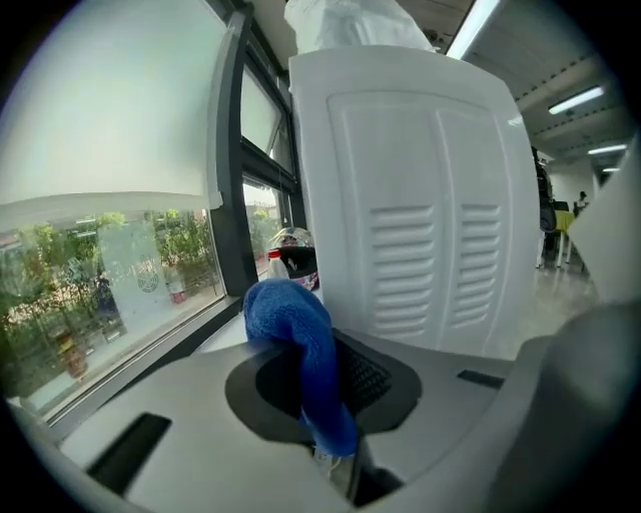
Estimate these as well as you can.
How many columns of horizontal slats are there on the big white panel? Two columns
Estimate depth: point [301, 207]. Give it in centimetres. About 131.0 centimetres.
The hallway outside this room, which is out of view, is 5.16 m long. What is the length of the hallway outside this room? 5.16 m
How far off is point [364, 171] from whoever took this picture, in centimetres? About 10.1 centimetres.
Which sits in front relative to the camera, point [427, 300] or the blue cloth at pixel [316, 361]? The blue cloth at pixel [316, 361].
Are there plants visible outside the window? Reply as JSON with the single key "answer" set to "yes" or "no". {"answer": "yes"}
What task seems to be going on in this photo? The gripper seems to be handling a blue towel beside a large white panel.
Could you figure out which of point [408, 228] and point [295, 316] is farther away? Point [408, 228].
